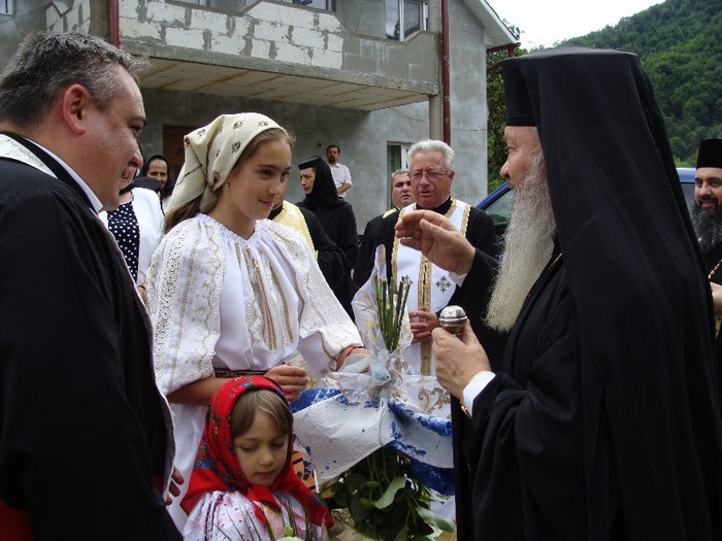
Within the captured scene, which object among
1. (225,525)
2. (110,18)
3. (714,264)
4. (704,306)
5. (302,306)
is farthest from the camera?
(110,18)

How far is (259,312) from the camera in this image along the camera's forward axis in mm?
2828

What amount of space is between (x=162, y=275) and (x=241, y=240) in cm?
38

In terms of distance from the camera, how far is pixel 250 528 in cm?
241

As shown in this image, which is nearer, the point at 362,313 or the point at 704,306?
the point at 704,306

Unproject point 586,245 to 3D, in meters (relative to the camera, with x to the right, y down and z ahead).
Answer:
(0.53, -0.06, 1.77)

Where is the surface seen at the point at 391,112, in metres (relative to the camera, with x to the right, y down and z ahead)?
(0.69, -3.57, 16.88)

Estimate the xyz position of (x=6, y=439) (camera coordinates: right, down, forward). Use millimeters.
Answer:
(-629, 301, 1325)

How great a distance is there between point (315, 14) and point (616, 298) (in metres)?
12.7

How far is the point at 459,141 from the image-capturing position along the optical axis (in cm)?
1767

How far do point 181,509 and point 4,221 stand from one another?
1.50m

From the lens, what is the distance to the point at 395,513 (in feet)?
8.38

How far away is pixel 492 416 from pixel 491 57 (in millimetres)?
25823

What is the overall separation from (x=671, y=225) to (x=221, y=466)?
1.63m

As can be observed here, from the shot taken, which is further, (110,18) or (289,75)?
(289,75)

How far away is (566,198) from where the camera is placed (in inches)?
71.7

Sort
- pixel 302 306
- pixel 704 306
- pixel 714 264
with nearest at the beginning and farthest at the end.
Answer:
1. pixel 704 306
2. pixel 302 306
3. pixel 714 264

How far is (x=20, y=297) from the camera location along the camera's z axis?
1.37 m

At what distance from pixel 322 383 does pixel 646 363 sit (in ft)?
5.32

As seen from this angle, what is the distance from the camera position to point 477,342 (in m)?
2.23

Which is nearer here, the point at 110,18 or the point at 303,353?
the point at 303,353

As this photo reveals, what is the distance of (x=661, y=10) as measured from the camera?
44781 mm

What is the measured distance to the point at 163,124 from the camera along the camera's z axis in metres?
13.6
